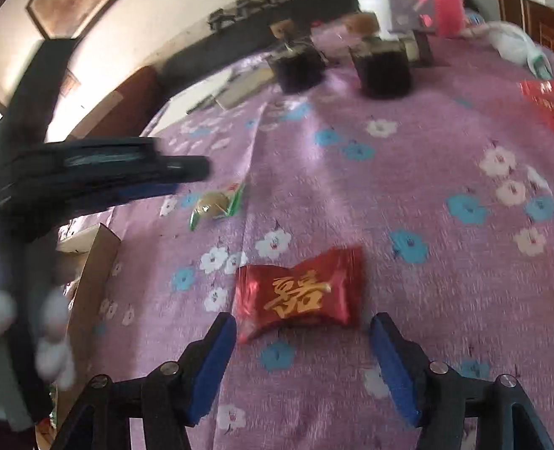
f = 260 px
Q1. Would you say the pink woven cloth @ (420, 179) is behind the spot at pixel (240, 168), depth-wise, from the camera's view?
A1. No

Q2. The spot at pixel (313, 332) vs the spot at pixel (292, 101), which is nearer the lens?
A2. The spot at pixel (313, 332)

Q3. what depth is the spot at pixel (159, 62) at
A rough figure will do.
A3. 147 centimeters

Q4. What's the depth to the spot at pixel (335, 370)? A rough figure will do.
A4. 11 centimeters

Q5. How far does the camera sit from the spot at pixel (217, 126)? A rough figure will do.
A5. 35 centimeters

